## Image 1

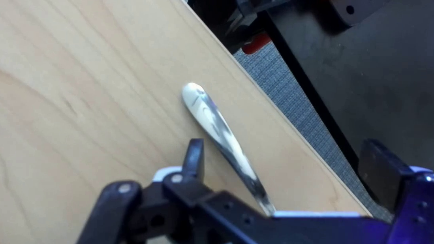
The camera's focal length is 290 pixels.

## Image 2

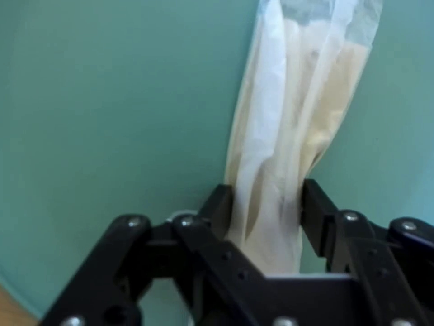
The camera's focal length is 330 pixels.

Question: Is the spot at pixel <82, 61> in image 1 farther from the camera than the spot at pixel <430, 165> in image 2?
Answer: Nope

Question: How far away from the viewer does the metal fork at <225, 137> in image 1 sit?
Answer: Around 0.161 m

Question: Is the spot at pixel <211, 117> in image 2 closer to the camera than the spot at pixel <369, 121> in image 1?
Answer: Yep

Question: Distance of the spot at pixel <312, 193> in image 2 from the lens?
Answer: Around 0.153 m

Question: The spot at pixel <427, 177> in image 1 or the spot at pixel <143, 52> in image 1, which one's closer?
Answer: The spot at pixel <427, 177> in image 1

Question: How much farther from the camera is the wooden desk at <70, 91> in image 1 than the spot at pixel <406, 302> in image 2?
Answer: 0.072 m

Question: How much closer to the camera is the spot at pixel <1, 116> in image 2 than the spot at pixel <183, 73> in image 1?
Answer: 0.029 m

